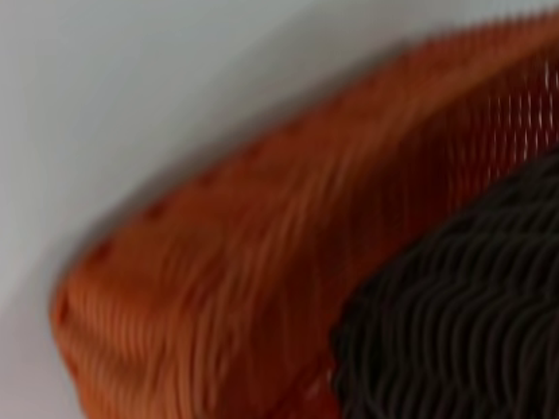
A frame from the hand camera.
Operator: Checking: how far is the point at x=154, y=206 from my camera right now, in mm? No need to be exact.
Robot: 284 millimetres.
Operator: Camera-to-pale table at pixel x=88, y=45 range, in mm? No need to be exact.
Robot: 252 millimetres.
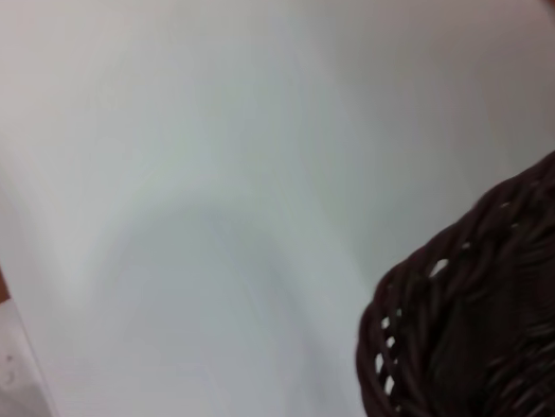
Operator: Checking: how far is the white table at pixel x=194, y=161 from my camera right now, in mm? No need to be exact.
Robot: 289 millimetres.
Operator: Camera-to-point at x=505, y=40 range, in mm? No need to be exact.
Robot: 289 millimetres.
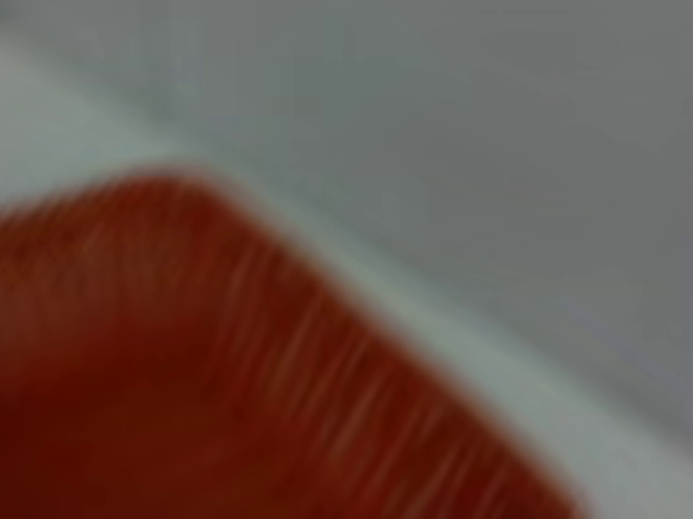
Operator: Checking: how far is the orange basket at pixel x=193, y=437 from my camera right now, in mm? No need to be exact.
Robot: 543 millimetres.
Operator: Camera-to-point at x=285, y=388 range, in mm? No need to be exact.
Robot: 542 millimetres.
